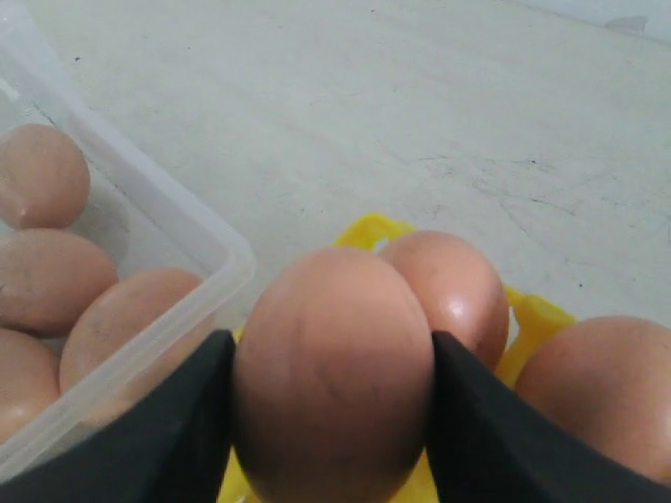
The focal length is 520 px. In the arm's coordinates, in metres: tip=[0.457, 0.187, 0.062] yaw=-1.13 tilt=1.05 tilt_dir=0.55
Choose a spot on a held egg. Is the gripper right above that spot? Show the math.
Held egg: at (332, 367)
Where the gripper would land: (331, 366)
Error right in the image ~ 0.004 m
Error up in the image ~ -0.014 m
Image right, in the arm's axes = (cos(yaw), sin(yaw)) = (cos(-1.13), sin(-1.13)) = (0.427, -0.904)
Image up, in the arm's axes = (-sin(yaw), cos(yaw)) = (0.904, 0.427)
Move = error right * image right + error up * image up = 0.004 * (0.427, -0.904) + (-0.014) * (0.904, 0.427) = (-0.011, -0.010) m
New position = tip + move = (0.457, 0.187) + (-0.011, -0.010) = (0.446, 0.177) m
Distance to move = sqrt((-0.011)**2 + (-0.010)**2) = 0.015 m
Lined up (within 0.02 m)? 0.015 < 0.02, so yes
